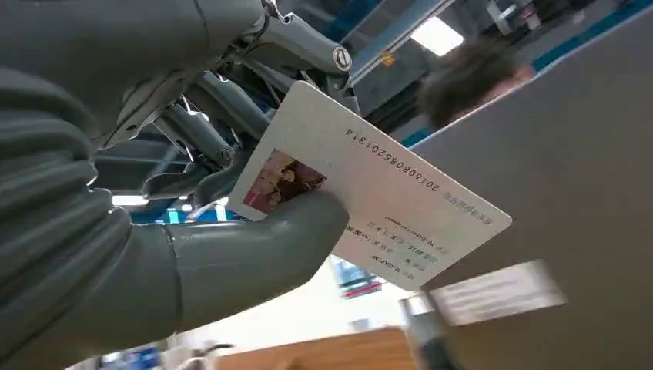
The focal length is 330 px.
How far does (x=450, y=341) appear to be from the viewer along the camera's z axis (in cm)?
22.6

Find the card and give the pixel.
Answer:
(370, 185)
